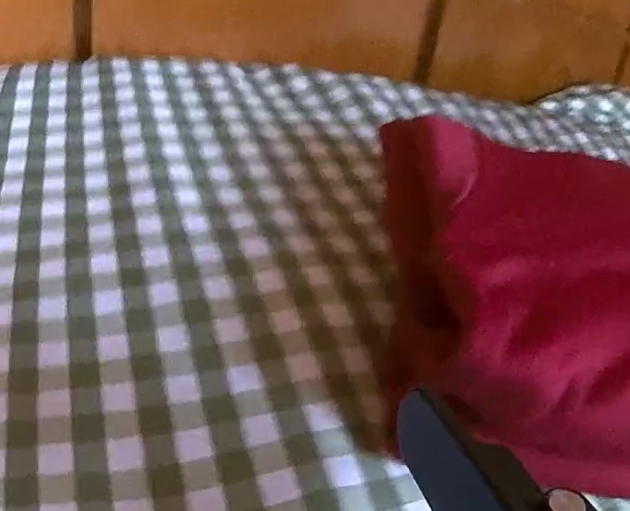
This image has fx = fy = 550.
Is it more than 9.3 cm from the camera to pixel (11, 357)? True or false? True
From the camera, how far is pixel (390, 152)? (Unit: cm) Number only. 35.2
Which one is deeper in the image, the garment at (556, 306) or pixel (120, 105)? pixel (120, 105)
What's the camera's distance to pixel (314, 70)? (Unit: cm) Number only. 53.7
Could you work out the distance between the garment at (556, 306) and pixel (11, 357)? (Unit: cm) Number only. 25.1
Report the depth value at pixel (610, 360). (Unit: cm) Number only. 21.9
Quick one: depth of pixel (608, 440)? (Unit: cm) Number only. 20.9
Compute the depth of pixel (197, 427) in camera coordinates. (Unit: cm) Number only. 22.2
